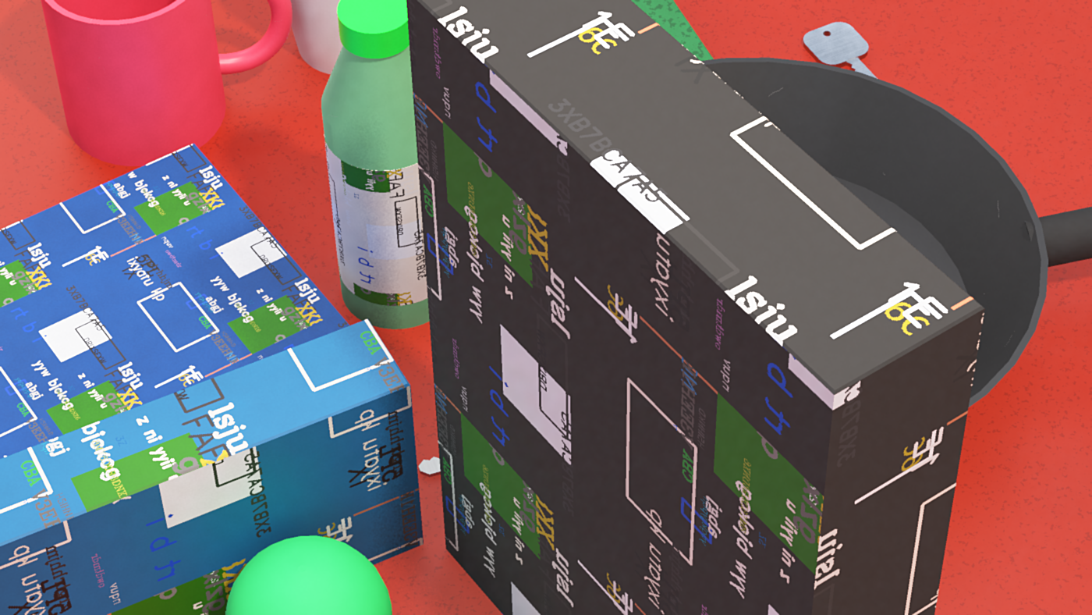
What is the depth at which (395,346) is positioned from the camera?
1.090 metres

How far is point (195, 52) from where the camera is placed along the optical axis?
1142 mm

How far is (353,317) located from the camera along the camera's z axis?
1103 millimetres

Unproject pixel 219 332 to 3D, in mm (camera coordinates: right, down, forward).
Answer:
(-138, 10, 1067)

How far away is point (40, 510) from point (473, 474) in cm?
16.0

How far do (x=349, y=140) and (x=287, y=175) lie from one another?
15.0 cm

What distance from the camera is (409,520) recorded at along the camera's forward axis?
1000mm

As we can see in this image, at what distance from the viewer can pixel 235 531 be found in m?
0.953

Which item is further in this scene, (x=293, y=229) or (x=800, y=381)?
(x=293, y=229)

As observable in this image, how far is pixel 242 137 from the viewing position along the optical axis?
3.878 ft

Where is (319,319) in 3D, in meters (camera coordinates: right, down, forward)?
(-0.096, 0.005, 1.071)

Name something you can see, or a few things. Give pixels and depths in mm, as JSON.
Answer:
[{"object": "key", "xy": [838, 47], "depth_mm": 1214}]

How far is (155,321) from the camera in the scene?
107.1 cm

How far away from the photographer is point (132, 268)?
3.585 ft

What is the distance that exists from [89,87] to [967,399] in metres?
0.539

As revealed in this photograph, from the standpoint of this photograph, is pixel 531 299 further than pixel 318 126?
No

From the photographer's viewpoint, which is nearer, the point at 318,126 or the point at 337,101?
the point at 337,101

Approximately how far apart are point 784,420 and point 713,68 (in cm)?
45.4
